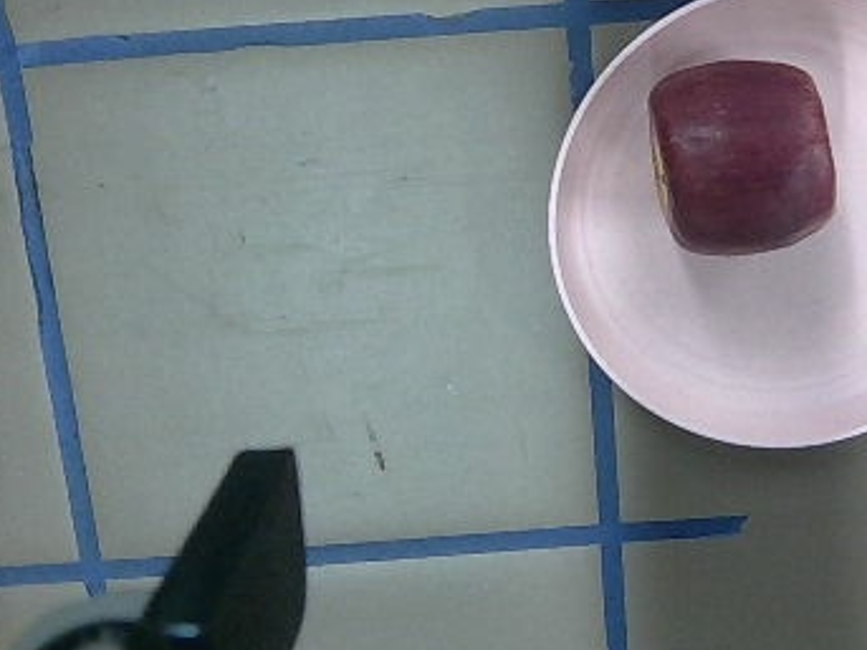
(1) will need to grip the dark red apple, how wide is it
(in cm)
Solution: Roughly 6.3 centimetres.
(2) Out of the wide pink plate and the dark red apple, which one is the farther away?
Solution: The wide pink plate.
